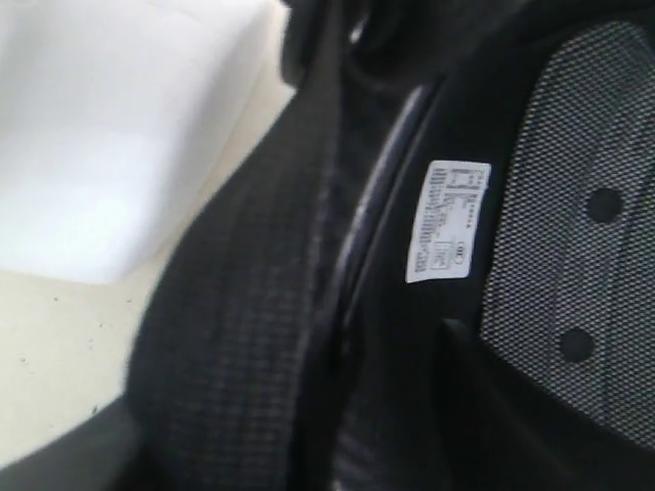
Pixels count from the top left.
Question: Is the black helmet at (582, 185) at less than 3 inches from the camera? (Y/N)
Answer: N

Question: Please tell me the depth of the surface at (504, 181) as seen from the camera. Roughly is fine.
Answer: approx. 7 inches

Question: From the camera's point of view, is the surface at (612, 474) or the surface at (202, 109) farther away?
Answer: the surface at (202, 109)

